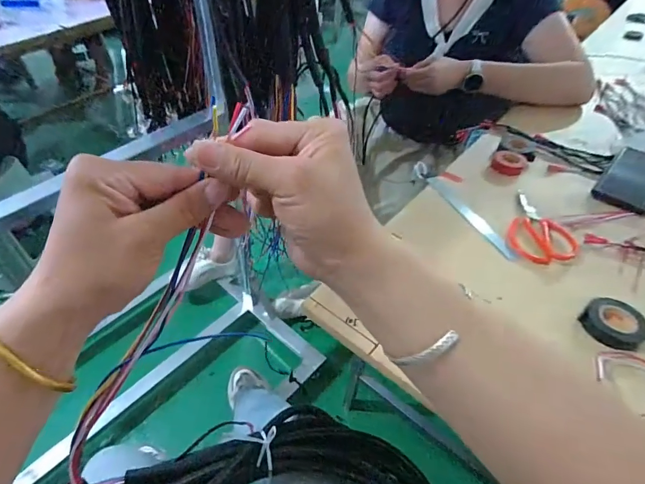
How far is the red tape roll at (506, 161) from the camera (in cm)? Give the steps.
Edge pixels: (490, 163), (527, 163)
Actual size ≈ 6.7 cm
Size in the image = 527 − 490 = 37 px
Focal length ≈ 380 px
Distance from the camera = focal length × actual size ÷ size in the image = 380 × 6.7 ÷ 37 = 68.8 cm
